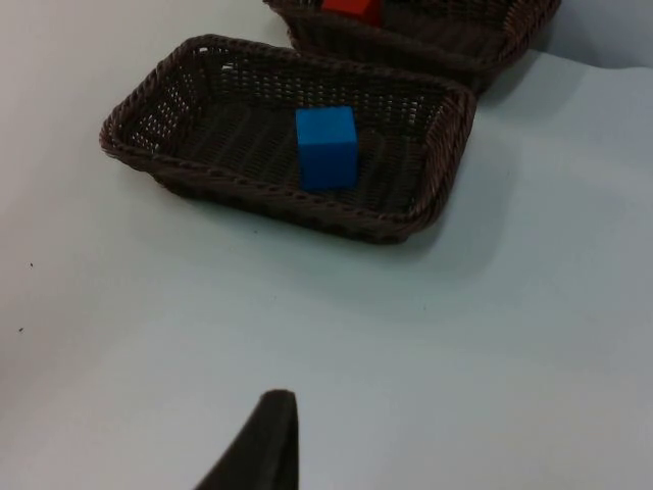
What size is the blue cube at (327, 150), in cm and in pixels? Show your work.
Physical size ≈ 6.8 cm
Edge pixels: (325, 108), (330, 188)
Size in pixels = √((330 - 325)² + (188 - 108)²) = 80 px
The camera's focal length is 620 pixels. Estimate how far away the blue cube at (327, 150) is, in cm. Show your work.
Depth = focal length × physical size / size in pixels = 620 × 6.8 / 80 = 52.7 cm
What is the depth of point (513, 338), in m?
0.455
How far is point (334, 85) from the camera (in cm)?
59.9
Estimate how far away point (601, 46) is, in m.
0.712
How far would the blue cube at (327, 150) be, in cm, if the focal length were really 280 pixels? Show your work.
Depth = focal length × physical size / size in pixels = 280 × 6.8 / 80 = 23.8 cm
